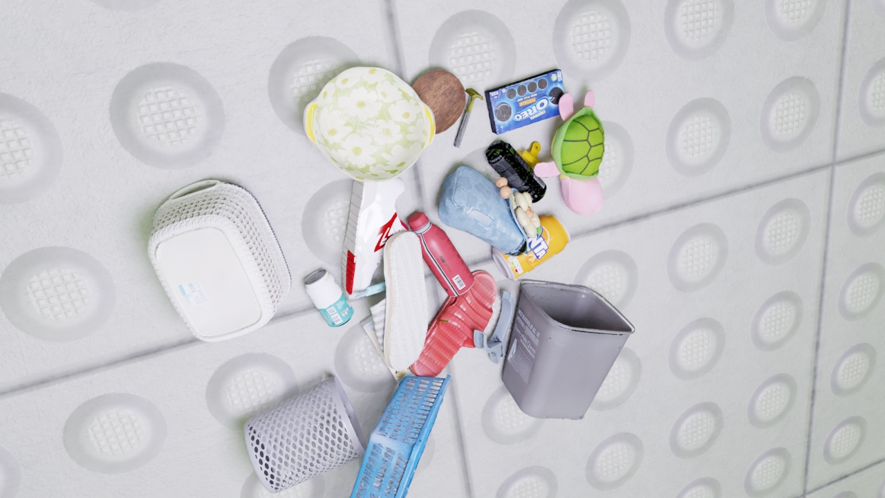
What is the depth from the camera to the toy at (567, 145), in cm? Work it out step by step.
Edges: (588, 90), (584, 215)
Real span parallel to the image plane ≈ 23.7 cm
Span in pixels = √((588 - 584)² + (215 - 90)²) = 125 px
Focal length ≈ 630 px
Distance from the camera = focal length × real span / span in pixels = 630 × 23.7 / 125 = 119.4 cm
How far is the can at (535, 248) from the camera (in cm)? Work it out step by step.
Edges: (498, 268), (562, 226)
Real span parallel to the image plane ≈ 15.0 cm
Span in pixels = √((562 - 498)² + (268 - 226)²) = 77 px
Distance from the camera = focal length × real span / span in pixels = 630 × 15.0 / 77 = 122.7 cm
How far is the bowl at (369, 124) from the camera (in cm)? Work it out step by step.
Edges: (326, 82), (414, 163)
Real span parallel to the image plane ≈ 19.9 cm
Span in pixels = √((414 - 326)² + (163 - 82)²) = 120 px
Distance from the camera = focal length × real span / span in pixels = 630 × 19.9 / 120 = 104.5 cm
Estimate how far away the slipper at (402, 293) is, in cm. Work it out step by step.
Edges: (401, 231), (406, 369)
Real span parallel to the image plane ≈ 25.2 cm
Span in pixels = √((406 - 401)² + (369 - 231)²) = 138 px
Distance from the camera = focal length × real span / span in pixels = 630 × 25.2 / 138 = 115.0 cm
